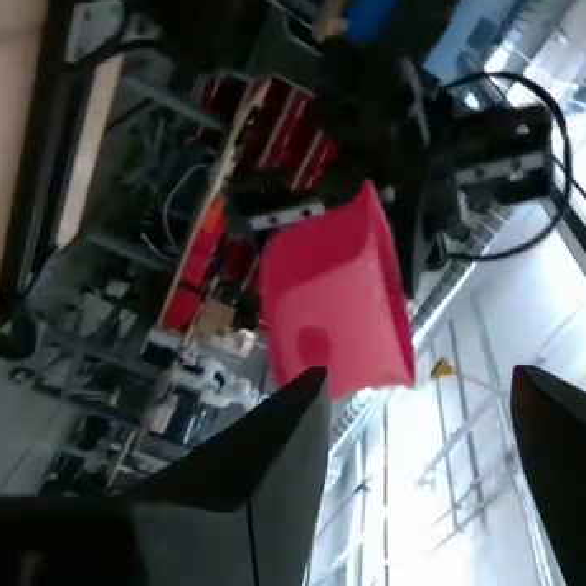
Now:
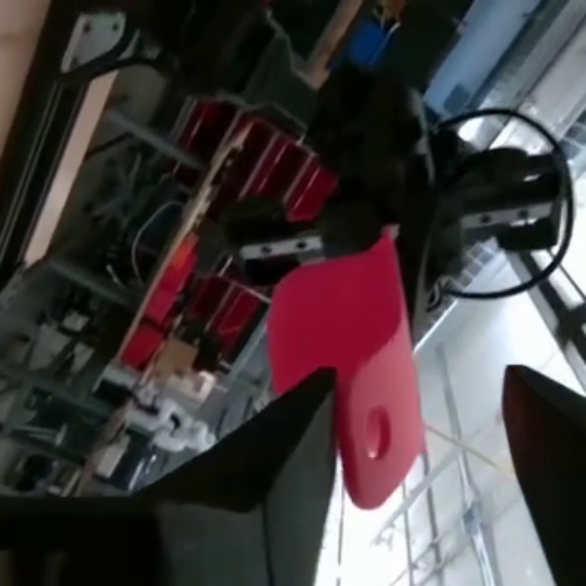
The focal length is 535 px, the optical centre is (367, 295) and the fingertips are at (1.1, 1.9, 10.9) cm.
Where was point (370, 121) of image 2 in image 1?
[366, 91]
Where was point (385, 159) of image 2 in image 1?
[381, 124]
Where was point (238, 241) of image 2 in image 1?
[245, 213]
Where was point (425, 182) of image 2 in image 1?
[419, 143]
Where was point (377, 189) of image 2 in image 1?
[376, 150]
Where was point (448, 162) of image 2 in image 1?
[447, 124]
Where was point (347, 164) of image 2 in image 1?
[345, 132]
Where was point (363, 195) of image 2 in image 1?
[361, 158]
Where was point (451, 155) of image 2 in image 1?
[449, 118]
